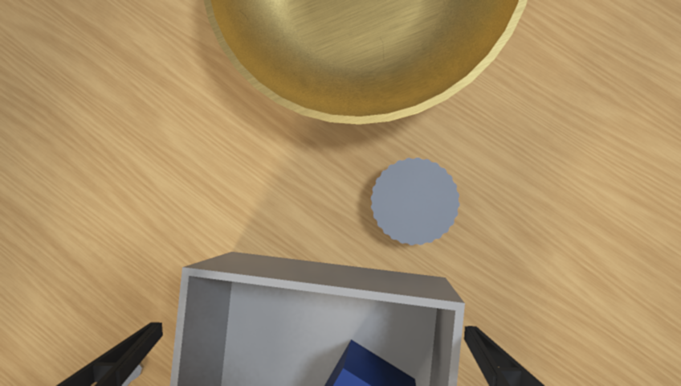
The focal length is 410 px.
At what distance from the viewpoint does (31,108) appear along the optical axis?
0.214m

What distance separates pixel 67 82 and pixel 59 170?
46mm

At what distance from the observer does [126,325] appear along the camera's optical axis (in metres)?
0.205

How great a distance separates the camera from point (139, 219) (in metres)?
0.206

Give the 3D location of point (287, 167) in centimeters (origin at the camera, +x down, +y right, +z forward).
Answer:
(-1.2, -2.6, 19.8)

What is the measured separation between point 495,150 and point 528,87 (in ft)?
0.105

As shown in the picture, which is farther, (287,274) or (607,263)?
(607,263)

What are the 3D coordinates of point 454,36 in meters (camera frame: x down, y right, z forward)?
(-0.068, 0.050, 0.180)

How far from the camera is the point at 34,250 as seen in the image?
0.695ft

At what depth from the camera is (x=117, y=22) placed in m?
0.209

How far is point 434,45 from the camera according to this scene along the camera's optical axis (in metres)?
0.184

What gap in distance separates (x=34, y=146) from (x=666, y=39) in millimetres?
305

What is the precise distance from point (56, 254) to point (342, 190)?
5.91 inches

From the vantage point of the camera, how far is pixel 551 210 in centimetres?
18.3

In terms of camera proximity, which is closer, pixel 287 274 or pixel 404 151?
pixel 287 274

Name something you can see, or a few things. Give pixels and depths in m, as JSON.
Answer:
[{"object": "cap", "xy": [415, 201], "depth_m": 0.178}]

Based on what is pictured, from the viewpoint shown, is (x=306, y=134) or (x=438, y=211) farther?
(x=306, y=134)

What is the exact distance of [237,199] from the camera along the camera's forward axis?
0.656 ft
